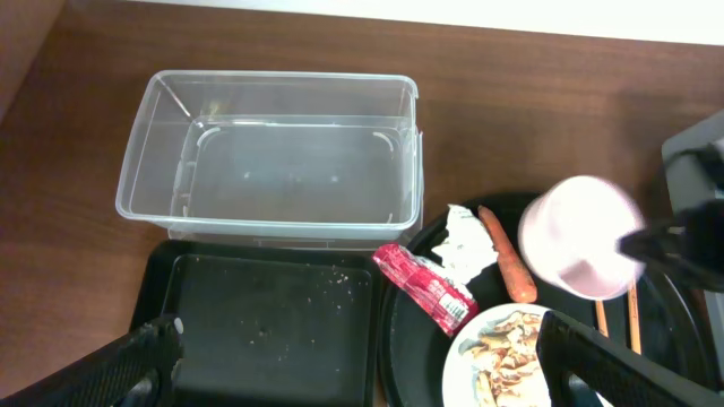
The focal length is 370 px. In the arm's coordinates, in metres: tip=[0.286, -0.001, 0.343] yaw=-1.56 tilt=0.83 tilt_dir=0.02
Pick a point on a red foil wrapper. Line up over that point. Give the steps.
Red foil wrapper: at (415, 275)
Spot straight below the gripper: (364, 344)
Error right in the image ≈ 0.059 m
Error up in the image ≈ 0.074 m
Image right, in the arm's axes = (cos(yaw), sin(yaw)) = (cos(-1.56), sin(-1.56)) = (0.011, -1.000)
Image up, in the arm's axes = (-sin(yaw), cos(yaw)) = (1.000, 0.011)
Move = error right × image right + error up × image up = 0.059 × (0.011, -1.000) + 0.074 × (1.000, 0.011) = (0.075, -0.058) m
Goal = tip + move = (0.286, -0.001) + (0.075, -0.058) = (0.361, -0.059) m
Length of the move = √(0.075² + (-0.058)²) = 0.095 m
Lined up already (within 0.02 m)? 0.095 ≥ 0.02, so no
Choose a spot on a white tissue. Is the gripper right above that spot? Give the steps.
White tissue: at (466, 252)
Spot straight below the gripper: (364, 344)
Error right in the image ≈ 0.121 m
Error up in the image ≈ 0.103 m
Image right, in the arm's axes = (cos(yaw), sin(yaw)) = (cos(-1.56), sin(-1.56)) = (0.011, -1.000)
Image up, in the arm's axes = (-sin(yaw), cos(yaw)) = (1.000, 0.011)
Move = error right × image right + error up × image up = 0.121 × (0.011, -1.000) + 0.103 × (1.000, 0.011) = (0.104, -0.120) m
Goal = tip + move = (0.286, -0.001) + (0.104, -0.120) = (0.390, -0.121) m
Length of the move = √(0.104² + (-0.120)²) = 0.159 m
Lined up (within 0.02 m)? 0.159 ≥ 0.02, so no
